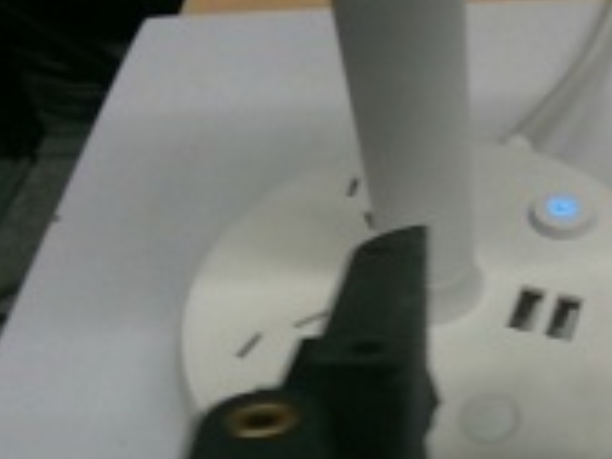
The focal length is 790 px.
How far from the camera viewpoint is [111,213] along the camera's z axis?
0.900 ft

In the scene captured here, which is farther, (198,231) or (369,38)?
(198,231)

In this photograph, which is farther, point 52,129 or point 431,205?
point 52,129

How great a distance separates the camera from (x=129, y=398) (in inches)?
8.56

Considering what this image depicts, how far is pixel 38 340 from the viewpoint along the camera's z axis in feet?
0.787

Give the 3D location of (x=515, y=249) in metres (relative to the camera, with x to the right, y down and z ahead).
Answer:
(0.051, 0.005, 0.187)

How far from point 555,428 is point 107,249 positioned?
0.159 metres

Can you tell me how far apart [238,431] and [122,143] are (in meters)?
0.240

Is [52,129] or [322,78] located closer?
[322,78]

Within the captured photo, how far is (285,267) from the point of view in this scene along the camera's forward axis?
0.198 metres

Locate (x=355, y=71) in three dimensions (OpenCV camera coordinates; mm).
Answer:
(9, -27, 139)

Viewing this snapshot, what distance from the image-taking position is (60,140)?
1.419 m

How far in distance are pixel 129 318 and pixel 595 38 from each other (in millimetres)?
192

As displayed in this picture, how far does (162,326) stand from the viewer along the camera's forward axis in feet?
0.767

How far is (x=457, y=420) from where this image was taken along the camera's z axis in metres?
0.155

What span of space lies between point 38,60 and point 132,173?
1103 millimetres

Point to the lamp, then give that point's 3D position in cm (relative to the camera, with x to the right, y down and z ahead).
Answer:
[489, 366], at (3.9, 2.9, 16.4)

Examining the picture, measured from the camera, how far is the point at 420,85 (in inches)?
5.35
